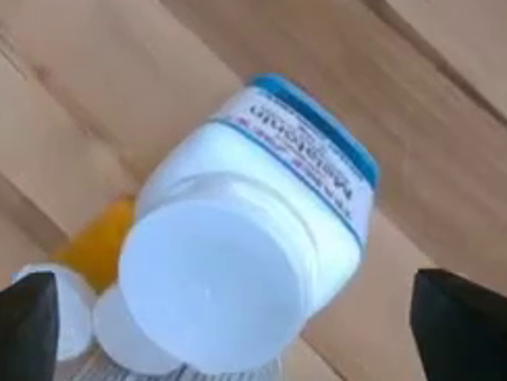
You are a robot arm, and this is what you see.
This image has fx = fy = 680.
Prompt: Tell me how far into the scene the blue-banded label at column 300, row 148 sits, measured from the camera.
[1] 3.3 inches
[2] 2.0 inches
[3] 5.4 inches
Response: 3

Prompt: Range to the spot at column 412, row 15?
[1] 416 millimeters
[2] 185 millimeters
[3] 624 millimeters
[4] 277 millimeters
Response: 2

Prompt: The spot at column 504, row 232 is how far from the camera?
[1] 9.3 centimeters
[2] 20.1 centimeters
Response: 2

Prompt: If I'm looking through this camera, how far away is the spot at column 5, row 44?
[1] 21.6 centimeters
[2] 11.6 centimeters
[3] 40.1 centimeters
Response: 1

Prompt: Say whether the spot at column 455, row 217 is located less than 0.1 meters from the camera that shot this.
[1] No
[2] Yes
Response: 1

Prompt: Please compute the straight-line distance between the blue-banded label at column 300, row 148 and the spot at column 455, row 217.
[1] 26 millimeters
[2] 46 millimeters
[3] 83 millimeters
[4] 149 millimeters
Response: 3

